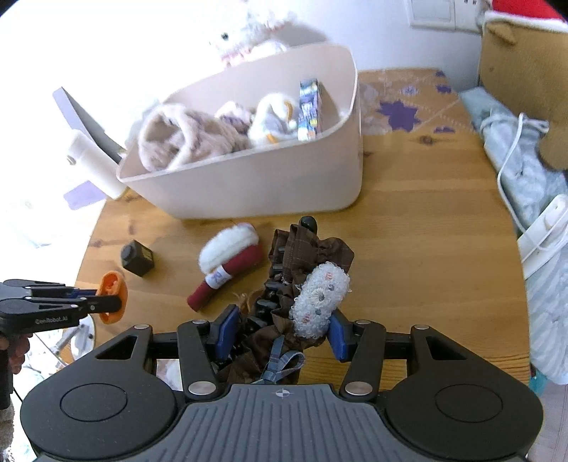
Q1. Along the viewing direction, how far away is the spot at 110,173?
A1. approximately 0.46 m

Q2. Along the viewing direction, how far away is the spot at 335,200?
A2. approximately 0.26 m

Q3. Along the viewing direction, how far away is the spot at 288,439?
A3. approximately 0.04 m

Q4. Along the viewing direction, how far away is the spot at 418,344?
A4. approximately 0.07 m

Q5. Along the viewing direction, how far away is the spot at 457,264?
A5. approximately 0.22 m

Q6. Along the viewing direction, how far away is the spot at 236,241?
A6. approximately 0.27 m

